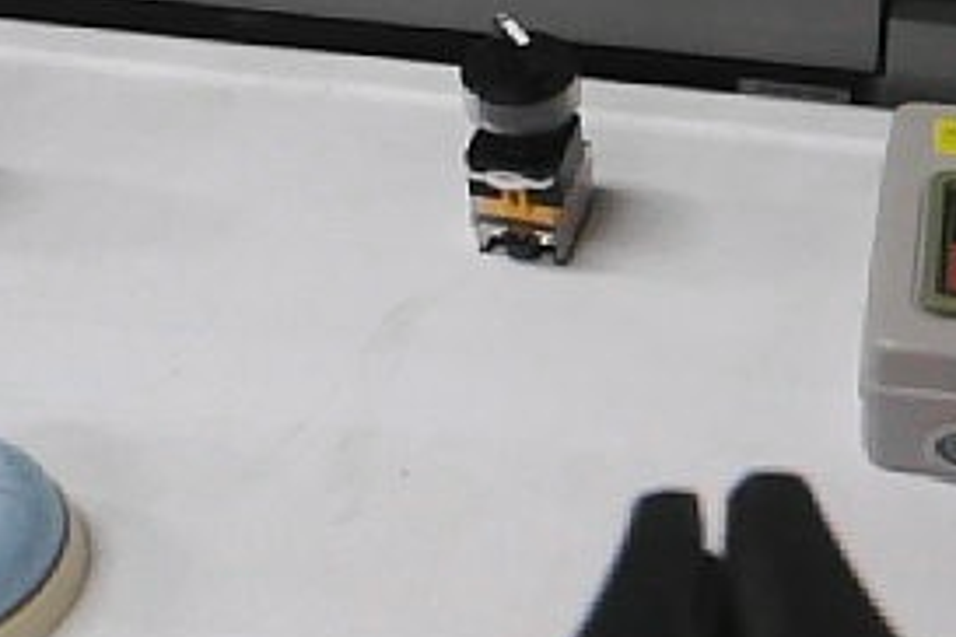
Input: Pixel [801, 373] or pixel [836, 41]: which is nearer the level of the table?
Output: pixel [801, 373]
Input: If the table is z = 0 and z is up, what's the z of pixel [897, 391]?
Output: 1.3 inches
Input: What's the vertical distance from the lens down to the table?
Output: 13.9 inches
